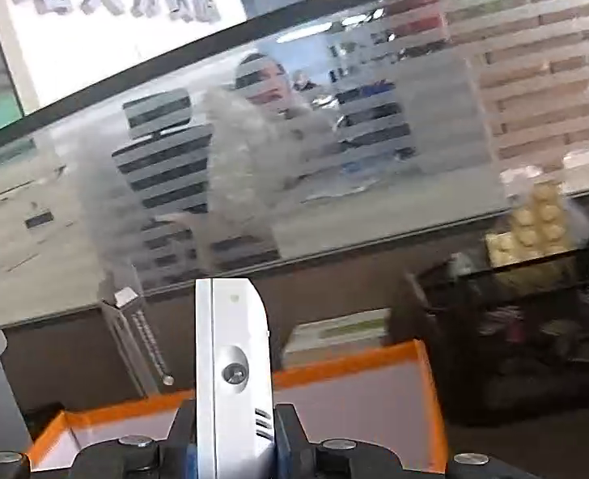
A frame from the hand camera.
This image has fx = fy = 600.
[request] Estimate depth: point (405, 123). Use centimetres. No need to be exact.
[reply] 50
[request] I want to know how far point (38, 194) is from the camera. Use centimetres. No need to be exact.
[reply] 61
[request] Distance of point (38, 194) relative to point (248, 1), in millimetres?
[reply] 4688
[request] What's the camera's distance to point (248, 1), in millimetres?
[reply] 4858
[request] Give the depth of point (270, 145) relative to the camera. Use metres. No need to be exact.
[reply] 0.54
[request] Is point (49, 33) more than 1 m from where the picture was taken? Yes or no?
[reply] yes
